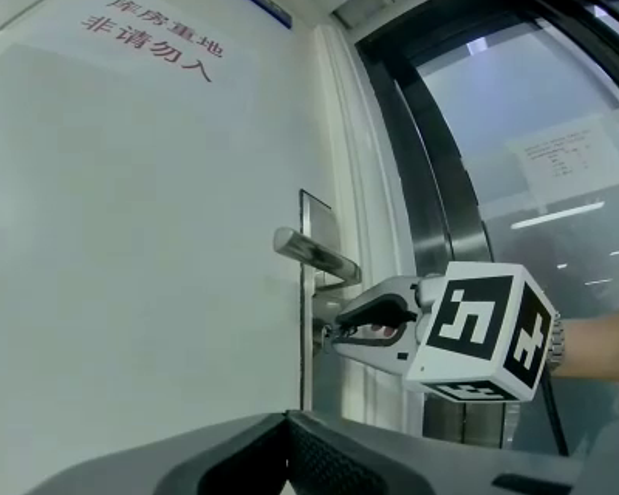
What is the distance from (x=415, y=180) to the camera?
2.281 ft

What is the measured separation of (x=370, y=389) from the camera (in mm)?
278

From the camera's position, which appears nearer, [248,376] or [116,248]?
[116,248]

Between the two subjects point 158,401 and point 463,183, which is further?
point 463,183

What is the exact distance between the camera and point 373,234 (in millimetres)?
387

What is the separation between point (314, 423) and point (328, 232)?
28.4cm

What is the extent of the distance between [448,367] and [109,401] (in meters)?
0.220

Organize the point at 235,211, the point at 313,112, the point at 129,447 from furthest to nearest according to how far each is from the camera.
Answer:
the point at 313,112
the point at 235,211
the point at 129,447

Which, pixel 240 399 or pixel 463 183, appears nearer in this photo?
pixel 240 399

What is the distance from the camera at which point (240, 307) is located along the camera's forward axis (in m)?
0.207

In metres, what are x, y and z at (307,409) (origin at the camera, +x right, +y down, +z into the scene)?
(0.001, 0.179, 0.221)

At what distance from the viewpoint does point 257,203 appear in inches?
10.42

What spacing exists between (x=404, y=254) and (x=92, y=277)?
475mm

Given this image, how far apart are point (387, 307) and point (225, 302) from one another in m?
0.164

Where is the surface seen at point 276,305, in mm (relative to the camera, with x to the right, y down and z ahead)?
(-35, 61, 240)

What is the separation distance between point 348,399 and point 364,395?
0.022 meters

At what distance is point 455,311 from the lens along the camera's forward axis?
0.441 feet

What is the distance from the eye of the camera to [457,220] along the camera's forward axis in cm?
65.2

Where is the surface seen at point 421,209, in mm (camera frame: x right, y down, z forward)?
(319, -115, 656)

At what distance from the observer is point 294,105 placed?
40.4 cm

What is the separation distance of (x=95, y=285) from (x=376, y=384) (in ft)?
1.114

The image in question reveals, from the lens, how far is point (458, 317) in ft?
0.425

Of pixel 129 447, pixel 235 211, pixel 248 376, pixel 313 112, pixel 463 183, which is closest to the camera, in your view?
pixel 129 447
